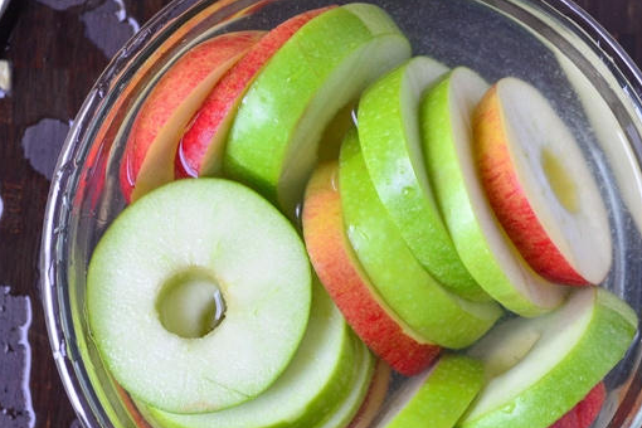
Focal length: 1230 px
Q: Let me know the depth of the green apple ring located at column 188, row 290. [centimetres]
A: Around 40.2 centimetres.
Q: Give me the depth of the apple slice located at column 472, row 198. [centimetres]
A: Around 36.5 centimetres.
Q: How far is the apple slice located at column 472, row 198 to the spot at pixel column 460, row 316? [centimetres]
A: Around 4.1 centimetres.
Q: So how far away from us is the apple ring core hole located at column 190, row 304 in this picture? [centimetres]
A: Around 40.3 centimetres.
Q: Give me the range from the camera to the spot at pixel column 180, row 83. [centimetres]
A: Around 39.5 centimetres.
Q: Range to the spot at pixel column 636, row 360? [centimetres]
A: Around 41.9 centimetres.
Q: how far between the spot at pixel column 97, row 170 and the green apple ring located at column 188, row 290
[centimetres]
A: Around 5.3 centimetres.
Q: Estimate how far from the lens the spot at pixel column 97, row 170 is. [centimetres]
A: Around 41.6 centimetres.
